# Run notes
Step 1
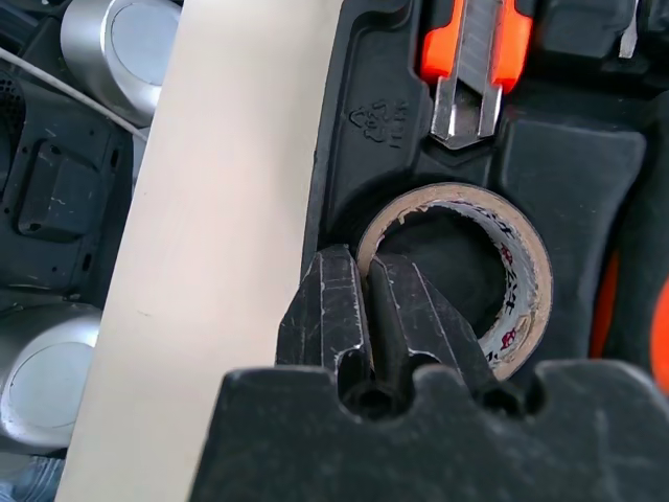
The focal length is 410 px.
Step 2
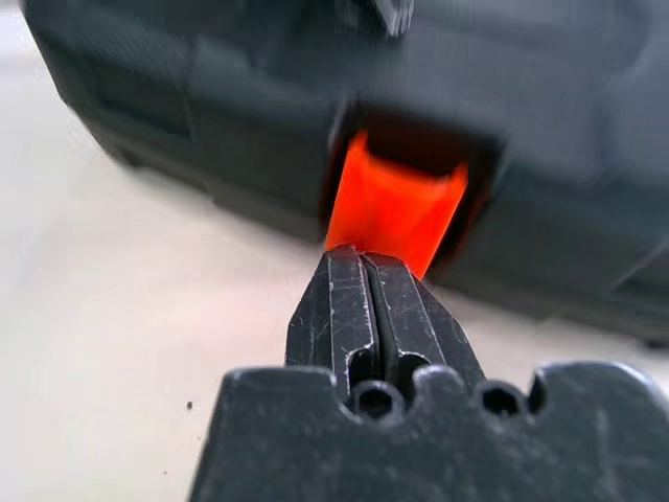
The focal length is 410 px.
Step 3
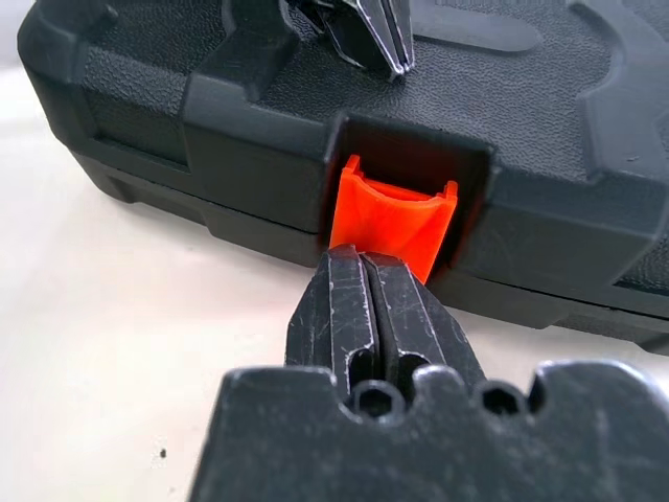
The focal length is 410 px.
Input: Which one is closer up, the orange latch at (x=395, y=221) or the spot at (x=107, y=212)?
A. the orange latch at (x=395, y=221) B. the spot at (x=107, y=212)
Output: A.
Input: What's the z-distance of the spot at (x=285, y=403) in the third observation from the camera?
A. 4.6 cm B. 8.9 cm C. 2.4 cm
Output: A.
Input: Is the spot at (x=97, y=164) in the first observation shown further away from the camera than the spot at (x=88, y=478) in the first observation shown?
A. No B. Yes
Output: B.
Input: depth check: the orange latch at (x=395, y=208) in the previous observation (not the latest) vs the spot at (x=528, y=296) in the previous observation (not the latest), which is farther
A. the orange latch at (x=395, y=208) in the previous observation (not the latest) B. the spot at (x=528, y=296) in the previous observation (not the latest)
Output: B.
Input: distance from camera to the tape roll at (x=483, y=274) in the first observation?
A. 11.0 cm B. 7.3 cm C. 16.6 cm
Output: A.
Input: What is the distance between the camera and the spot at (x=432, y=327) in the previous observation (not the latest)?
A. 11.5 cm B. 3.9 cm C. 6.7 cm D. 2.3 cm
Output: C.
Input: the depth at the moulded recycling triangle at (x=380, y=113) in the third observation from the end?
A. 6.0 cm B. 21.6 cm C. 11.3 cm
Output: C.
